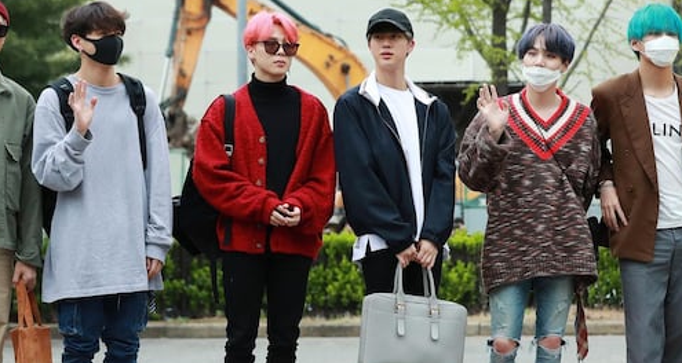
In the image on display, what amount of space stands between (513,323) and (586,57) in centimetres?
2056

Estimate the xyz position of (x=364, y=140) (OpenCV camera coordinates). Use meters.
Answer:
(0.10, -0.17, 6.56)

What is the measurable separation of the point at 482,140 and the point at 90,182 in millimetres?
1679

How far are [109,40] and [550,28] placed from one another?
75.0 inches

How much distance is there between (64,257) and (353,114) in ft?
4.50

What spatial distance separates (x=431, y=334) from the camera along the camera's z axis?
6.39m

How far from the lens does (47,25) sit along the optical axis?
59.7ft

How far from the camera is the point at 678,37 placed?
22.4 feet

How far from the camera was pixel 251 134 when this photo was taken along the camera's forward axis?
21.8ft

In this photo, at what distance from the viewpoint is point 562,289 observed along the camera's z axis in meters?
6.61

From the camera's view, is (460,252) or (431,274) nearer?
(431,274)

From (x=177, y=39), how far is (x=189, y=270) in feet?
34.6

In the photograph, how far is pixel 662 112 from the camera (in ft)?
22.4

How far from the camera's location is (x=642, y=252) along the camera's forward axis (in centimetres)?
668

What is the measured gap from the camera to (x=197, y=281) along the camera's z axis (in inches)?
715

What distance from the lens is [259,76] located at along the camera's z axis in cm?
673

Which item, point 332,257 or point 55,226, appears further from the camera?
point 332,257

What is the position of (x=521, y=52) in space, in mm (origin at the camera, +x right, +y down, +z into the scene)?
(792, -565, 6768)

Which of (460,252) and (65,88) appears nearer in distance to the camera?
(65,88)

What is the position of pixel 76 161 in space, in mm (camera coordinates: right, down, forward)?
(-1095, -82, 6439)

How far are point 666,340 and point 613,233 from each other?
21.3 inches
